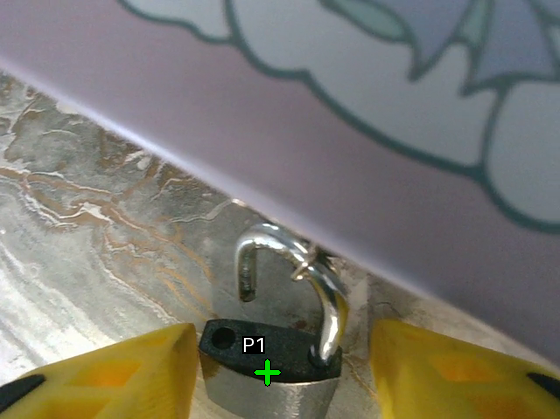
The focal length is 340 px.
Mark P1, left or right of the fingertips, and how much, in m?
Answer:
0.004 to the left
